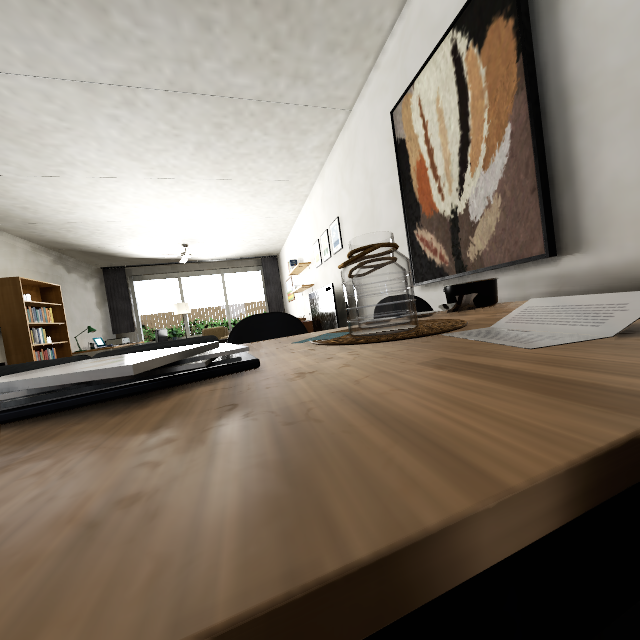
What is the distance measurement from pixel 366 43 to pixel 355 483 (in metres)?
2.58

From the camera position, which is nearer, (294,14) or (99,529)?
(99,529)

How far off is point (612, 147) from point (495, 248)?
0.45m

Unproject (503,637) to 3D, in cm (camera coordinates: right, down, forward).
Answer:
(7.4, 12.9, 10.2)

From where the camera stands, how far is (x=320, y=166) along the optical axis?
3.11 metres

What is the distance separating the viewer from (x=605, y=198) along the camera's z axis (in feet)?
2.77

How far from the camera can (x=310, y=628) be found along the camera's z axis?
0.231ft

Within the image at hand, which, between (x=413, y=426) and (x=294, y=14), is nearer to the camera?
(x=413, y=426)

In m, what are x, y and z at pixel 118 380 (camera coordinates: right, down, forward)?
(-0.270, 0.081, 0.336)

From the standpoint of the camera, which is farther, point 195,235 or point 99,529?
point 195,235

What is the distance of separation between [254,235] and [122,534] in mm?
5624

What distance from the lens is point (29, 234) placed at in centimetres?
379.5

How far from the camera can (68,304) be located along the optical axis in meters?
4.72

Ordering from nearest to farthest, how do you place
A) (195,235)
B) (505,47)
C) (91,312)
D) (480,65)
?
(505,47) < (480,65) < (195,235) < (91,312)

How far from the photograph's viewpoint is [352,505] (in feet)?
0.32

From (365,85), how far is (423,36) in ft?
2.29

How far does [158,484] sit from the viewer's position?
12.9cm

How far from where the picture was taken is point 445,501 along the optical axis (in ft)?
0.30

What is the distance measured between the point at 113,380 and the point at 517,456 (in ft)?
1.40

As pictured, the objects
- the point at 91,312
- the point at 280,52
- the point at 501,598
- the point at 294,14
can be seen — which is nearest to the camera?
the point at 501,598

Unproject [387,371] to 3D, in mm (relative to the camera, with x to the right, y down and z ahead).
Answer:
(76, 58, 281)

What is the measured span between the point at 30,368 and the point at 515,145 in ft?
8.44

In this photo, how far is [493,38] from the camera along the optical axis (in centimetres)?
106.4
